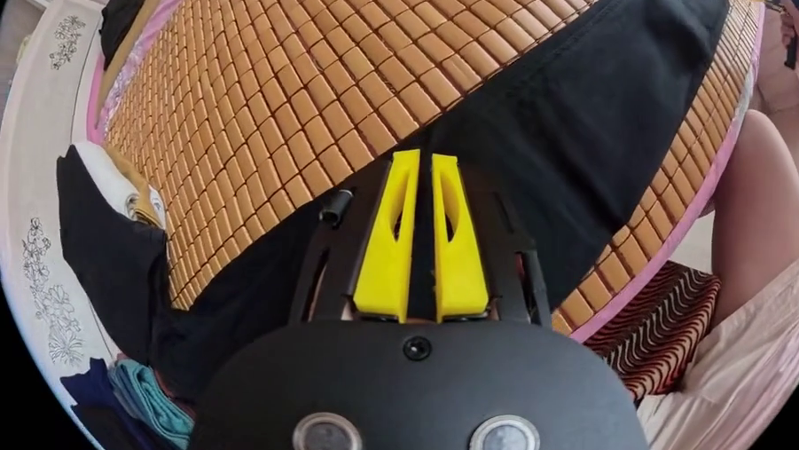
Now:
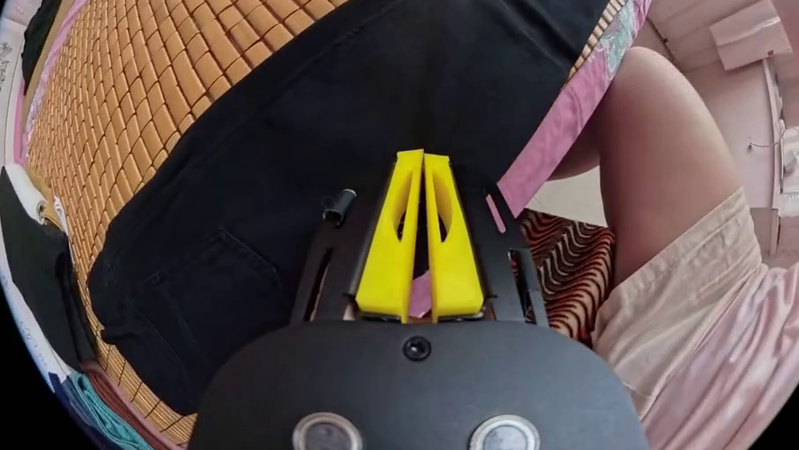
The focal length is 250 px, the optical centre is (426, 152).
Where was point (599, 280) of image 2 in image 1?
[704, 320]
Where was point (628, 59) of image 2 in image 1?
[746, 121]
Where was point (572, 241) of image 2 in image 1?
[687, 286]
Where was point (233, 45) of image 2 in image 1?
[446, 81]
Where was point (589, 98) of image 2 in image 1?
[722, 162]
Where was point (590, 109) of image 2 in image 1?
[720, 171]
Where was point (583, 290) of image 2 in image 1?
[691, 329]
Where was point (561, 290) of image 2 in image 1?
[676, 327]
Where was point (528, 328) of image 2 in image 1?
on the gripper
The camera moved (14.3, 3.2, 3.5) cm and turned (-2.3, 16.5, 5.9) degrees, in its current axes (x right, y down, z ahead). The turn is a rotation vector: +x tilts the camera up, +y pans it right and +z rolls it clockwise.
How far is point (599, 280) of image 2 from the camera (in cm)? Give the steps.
Match in image 1: (704, 320)
Lens distortion: too large to triangulate
Estimated depth: about 23.7 cm
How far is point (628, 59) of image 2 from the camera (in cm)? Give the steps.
Match in image 1: (746, 121)
Lens distortion: too large to triangulate
Estimated depth: about 31.0 cm
